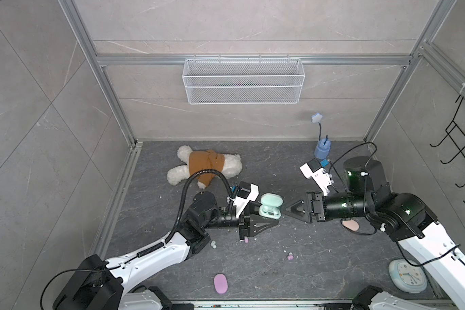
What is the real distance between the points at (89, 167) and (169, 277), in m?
0.500
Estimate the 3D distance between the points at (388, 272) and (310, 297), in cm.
28.5
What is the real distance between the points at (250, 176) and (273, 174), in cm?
10.7
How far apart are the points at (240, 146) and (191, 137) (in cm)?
26.1
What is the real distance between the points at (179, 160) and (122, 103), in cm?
35.9
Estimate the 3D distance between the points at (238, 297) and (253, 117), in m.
0.748
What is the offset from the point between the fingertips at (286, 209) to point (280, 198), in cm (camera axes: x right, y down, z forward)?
-0.8, -2.4, 3.5
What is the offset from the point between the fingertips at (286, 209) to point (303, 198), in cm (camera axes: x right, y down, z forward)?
2.3, -4.0, -8.0
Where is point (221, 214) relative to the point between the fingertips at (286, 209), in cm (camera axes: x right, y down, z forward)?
-16.2, 1.8, 2.3
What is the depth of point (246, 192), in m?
0.588
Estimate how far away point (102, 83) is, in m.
0.989
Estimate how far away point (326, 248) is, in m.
0.889
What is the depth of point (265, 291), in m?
0.802
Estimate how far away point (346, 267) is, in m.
0.852
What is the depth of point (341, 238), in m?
0.919
